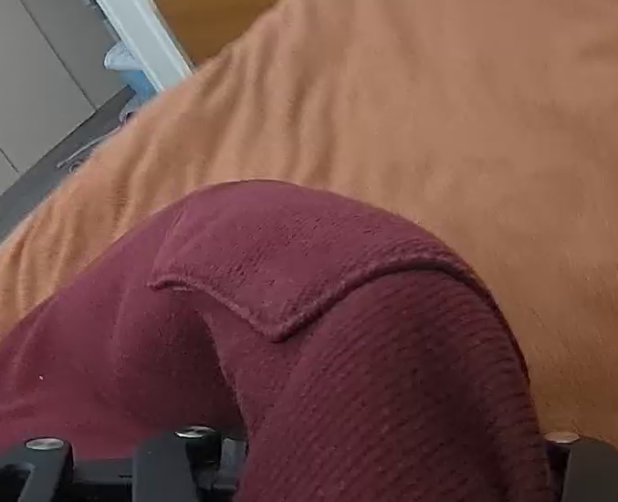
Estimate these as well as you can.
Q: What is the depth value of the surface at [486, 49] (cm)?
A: 39.4 cm.
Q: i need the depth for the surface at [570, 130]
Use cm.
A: 29.6 cm.
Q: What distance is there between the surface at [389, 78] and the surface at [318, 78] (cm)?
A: 6.3 cm.
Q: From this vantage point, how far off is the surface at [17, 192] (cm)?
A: 272.0 cm.
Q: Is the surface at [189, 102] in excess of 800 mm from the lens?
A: No.
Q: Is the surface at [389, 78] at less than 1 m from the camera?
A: Yes.
